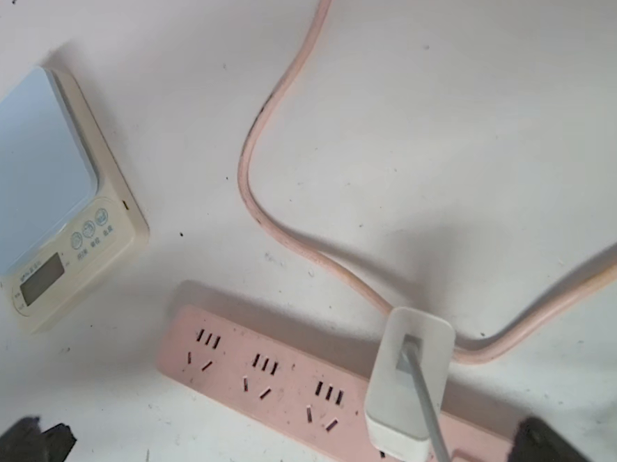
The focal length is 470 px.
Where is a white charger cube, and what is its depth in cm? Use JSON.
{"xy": [395, 424], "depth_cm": 20.7}
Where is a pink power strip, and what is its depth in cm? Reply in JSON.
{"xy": [242, 368], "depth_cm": 30.0}
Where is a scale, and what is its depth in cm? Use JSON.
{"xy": [52, 206], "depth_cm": 36.7}
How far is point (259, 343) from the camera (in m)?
0.30
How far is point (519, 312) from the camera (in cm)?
26.6
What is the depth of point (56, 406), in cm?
38.1
